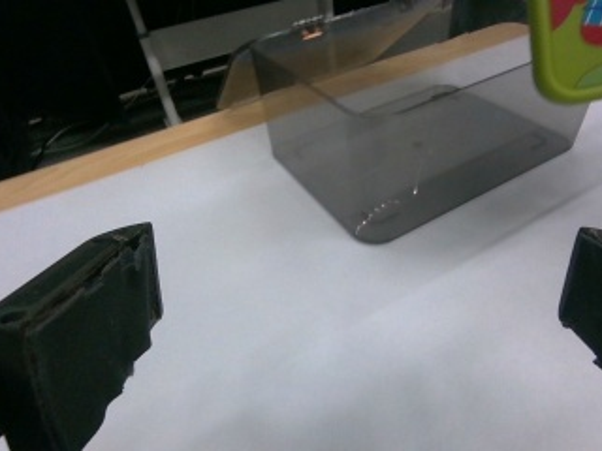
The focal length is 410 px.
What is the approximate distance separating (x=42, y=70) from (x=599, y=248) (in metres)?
1.871

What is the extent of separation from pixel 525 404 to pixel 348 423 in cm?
8.6

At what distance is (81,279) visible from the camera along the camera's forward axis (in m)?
0.067

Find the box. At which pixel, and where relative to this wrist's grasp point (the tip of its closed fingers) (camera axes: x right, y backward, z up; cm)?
[422, 141], offset (5.7, -12.7, 5.7)

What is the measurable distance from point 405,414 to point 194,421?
10.5 centimetres

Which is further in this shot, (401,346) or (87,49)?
(87,49)

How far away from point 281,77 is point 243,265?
0.435 ft

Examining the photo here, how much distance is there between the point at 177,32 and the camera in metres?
1.563

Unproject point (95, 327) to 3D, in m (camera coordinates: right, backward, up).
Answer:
(-0.033, -0.067, -0.016)

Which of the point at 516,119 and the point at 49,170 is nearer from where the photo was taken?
the point at 516,119

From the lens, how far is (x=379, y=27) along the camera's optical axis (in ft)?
1.247

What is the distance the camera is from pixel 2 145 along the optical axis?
145.9 centimetres

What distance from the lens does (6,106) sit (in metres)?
1.637

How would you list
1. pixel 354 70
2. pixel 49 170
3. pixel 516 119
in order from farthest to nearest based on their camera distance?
1. pixel 49 170
2. pixel 354 70
3. pixel 516 119

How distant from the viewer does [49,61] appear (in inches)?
59.32

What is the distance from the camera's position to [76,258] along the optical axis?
7.4 centimetres

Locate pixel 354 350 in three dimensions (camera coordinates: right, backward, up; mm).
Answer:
(30, -225, -69)

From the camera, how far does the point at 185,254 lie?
11.68 inches
